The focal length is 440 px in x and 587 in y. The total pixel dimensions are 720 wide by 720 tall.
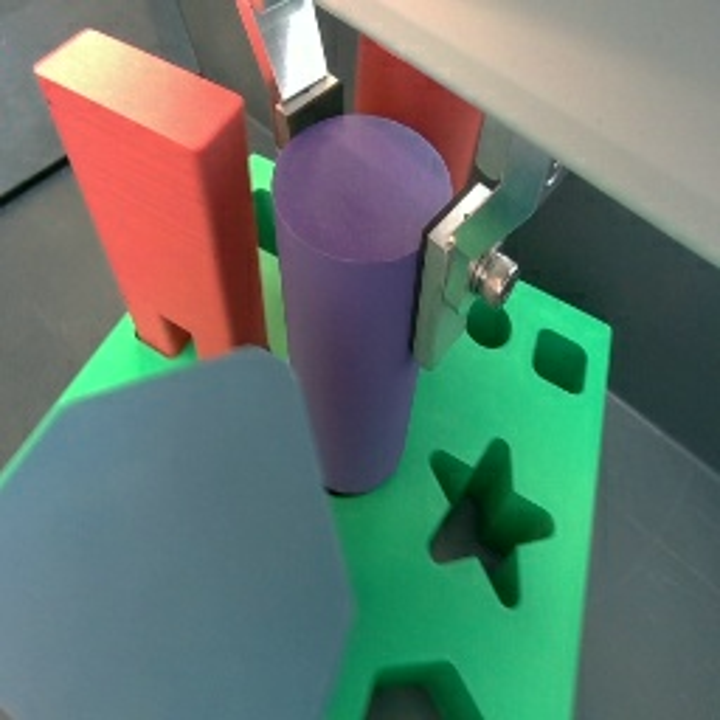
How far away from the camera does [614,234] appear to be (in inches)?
9.77

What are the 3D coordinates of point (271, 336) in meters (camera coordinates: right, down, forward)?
(-0.041, -0.009, 0.221)

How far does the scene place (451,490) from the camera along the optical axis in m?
0.215

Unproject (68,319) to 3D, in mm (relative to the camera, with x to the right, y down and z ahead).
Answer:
(-180, -19, 276)

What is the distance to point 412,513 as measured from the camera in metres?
0.185

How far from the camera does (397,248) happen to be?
0.118m

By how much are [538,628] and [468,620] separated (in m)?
0.027

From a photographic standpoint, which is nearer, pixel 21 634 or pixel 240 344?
pixel 21 634

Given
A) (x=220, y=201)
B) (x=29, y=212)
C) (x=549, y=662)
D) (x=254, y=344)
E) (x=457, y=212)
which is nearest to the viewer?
(x=457, y=212)

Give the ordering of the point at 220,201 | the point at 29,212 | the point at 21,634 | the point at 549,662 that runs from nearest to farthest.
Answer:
the point at 21,634, the point at 220,201, the point at 549,662, the point at 29,212

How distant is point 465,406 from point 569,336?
0.072 metres

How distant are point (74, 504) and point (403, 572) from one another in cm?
12.8

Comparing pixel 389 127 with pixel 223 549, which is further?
pixel 389 127

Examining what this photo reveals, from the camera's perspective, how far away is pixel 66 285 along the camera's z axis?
0.944 feet

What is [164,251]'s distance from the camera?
0.158 meters

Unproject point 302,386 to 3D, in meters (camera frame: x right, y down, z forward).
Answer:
(-0.018, 0.007, 0.161)

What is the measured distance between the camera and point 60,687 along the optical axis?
0.209 feet

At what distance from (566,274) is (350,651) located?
213 millimetres

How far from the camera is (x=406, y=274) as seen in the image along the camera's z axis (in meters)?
0.121

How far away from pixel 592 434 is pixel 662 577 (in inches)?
3.20

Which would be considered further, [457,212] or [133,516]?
[457,212]

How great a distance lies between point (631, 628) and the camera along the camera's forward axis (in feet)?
0.715

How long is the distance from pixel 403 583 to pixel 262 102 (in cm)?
31.9
